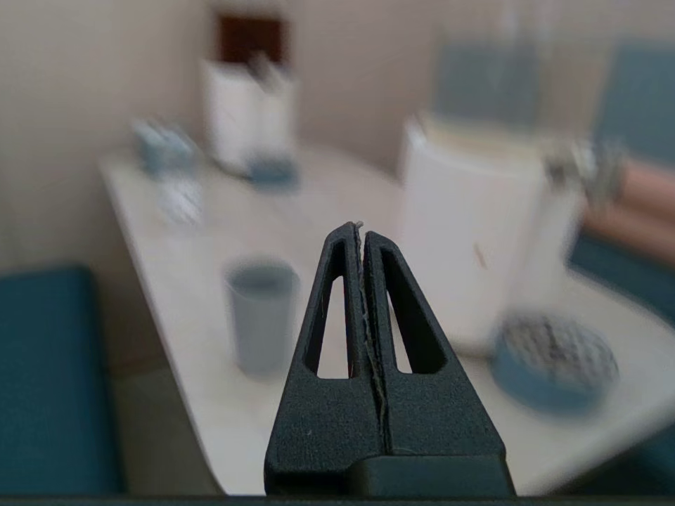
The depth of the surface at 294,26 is 135.6 cm.
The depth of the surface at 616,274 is 140.7 cm.
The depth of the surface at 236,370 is 51.5 cm.
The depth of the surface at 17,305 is 108.9 cm.
